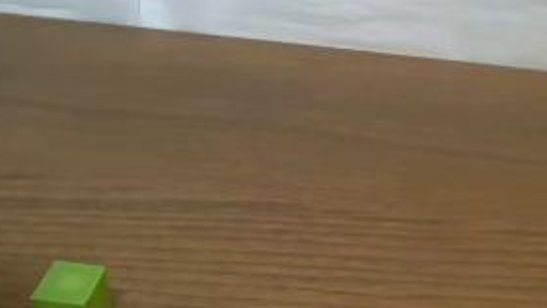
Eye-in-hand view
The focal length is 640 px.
Query: Is it the case that the spot at pixel column 322, row 2 is closer to the camera than the spot at pixel column 182, row 297?
Result: Nope
Query: Is it the case that the spot at pixel column 468, row 78 is closer to the camera than the spot at pixel column 189, row 143?
Result: Nope
Query: The spot at pixel column 322, row 2 to the spot at pixel column 160, row 59, how far?
Result: 15.9cm
Query: The spot at pixel column 351, row 80 — depth?
Result: 56.5cm
